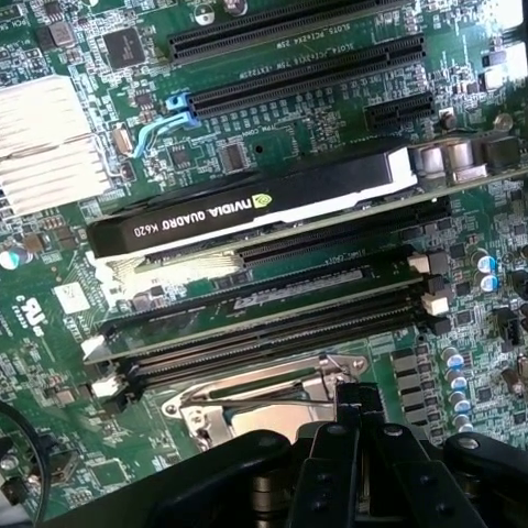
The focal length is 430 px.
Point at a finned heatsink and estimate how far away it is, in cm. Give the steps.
Location: (41, 160)
Edges: (15, 86), (49, 208)
Apparent span = sqrt((49 - 15)^2 + (208 - 86)^2) = 127 px
Physical span: about 4.4 cm
Distance from the camera = focal length * physical span / apparent span = 430 * 4.4 / 127 = 14.9 cm
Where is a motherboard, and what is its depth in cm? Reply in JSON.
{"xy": [161, 290], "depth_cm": 19.3}
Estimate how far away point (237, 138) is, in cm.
17.4
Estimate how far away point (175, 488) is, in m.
0.081
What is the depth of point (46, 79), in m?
0.152
